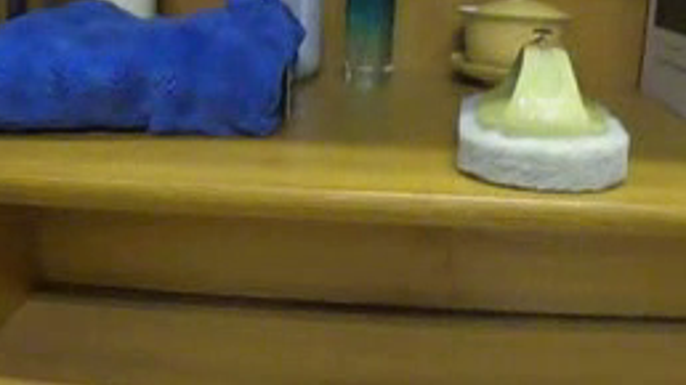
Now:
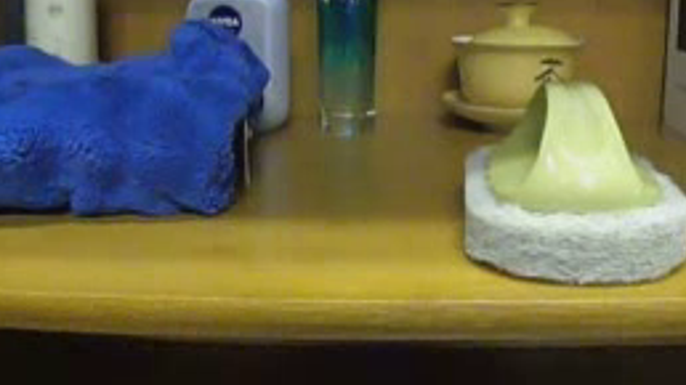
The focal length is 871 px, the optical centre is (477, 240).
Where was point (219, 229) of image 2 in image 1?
[268, 148]
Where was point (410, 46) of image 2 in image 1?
[425, 14]
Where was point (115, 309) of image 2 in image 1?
[194, 196]
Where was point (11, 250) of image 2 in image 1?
[105, 157]
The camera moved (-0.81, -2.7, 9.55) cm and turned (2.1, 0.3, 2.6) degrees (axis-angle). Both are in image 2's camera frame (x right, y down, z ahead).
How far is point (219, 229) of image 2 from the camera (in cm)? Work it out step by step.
Same point in image 1: (268, 148)
Lens distortion: too large to triangulate
Depth ≈ 31.8 cm
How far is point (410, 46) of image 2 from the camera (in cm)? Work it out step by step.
Same point in image 1: (425, 14)
Lens distortion: too large to triangulate
Depth ≈ 58.4 cm
